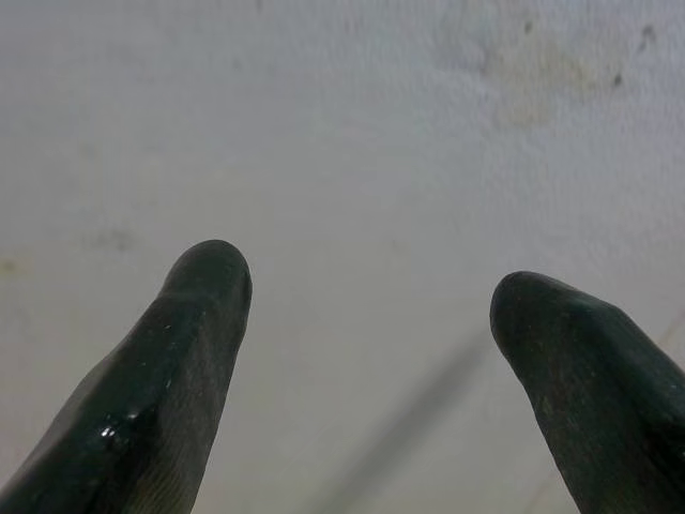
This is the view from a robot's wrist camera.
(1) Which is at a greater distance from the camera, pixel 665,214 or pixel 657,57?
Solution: pixel 665,214
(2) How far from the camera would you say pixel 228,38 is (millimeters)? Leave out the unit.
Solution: 210
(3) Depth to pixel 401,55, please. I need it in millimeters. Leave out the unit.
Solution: 222
